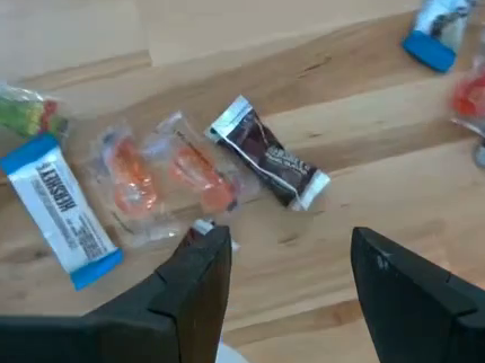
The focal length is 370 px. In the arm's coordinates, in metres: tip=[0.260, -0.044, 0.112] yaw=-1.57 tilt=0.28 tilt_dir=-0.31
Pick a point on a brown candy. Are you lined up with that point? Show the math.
Brown candy: pixel (271, 161)
Where the gripper would land: (261, 195)
Error right in the image: about 0.005 m
Error up in the image: about 0.022 m
Image right, in the arm's axes = (cos(yaw), sin(yaw)) = (cos(-1.57), sin(-1.57)) = (0.001, -1.000)
Image up, in the arm's axes = (-sin(yaw), cos(yaw)) = (1.000, 0.001)
Move = error right * image right + error up * image up = 0.005 * (0.001, -1.000) + 0.022 * (1.000, 0.001) = (0.022, -0.005) m
New position = tip + move = (0.260, -0.044) + (0.022, -0.005) = (0.282, -0.049) m
Distance to move = sqrt(0.022^2 + (-0.005)^2) = 0.023 m
Lined up (within 0.02 m)? 0.023 >= 0.02, so no
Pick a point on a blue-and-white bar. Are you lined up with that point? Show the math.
Blue-and-white bar: pixel (62, 206)
Where the gripper would land: (261, 195)
Error right in the image: about -0.119 m
Error up in the image: about -0.003 m
Image right, in the arm's axes = (cos(yaw), sin(yaw)) = (cos(-1.57), sin(-1.57)) = (0.001, -1.000)
Image up, in the arm's axes = (-sin(yaw), cos(yaw)) = (1.000, 0.001)
Move = error right * image right + error up * image up = -0.119 * (0.001, -1.000) + (-0.003) * (1.000, 0.001) = (-0.003, 0.119) m
New position = tip + move = (0.260, -0.044) + (-0.003, 0.119) = (0.257, 0.075) m
Distance to move = sqrt((-0.003)^2 + 0.119^2) = 0.119 m
Lined up (within 0.02 m)? 0.119 >= 0.02, so no
